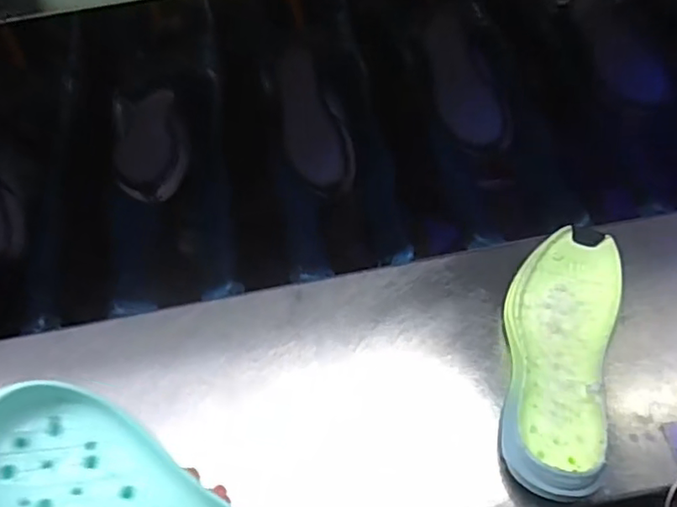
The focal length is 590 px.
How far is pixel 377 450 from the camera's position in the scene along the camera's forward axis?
0.49 metres

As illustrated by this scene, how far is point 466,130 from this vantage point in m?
0.70

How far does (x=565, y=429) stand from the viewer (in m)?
0.46

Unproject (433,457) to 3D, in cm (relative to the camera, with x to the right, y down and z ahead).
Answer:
(8.0, 17.2, 49.4)

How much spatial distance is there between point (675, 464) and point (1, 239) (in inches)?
26.73

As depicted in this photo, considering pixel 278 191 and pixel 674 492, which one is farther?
pixel 278 191

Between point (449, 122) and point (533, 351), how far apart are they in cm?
31.9

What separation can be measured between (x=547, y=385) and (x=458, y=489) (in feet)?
0.37

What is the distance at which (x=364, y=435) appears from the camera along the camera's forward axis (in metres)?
0.50

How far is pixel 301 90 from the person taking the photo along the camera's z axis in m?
0.69

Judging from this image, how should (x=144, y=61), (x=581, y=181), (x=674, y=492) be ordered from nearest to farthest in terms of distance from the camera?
(x=674, y=492) → (x=581, y=181) → (x=144, y=61)

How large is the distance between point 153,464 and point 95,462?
0.083 feet

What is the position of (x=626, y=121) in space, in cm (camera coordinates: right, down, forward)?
(35.7, -16.4, 73.0)

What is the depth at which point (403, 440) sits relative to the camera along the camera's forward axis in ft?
1.64

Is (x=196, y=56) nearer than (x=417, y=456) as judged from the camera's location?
No

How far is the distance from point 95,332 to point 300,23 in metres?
0.51

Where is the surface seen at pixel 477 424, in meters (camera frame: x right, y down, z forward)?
(0.118, 0.145, 0.499)

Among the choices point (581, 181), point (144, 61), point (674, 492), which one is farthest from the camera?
point (144, 61)

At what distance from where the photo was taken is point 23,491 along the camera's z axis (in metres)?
0.25

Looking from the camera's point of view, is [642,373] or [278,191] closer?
[642,373]

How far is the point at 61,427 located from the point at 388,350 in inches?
12.02

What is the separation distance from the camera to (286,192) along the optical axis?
0.68 meters

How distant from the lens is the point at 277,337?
0.53m
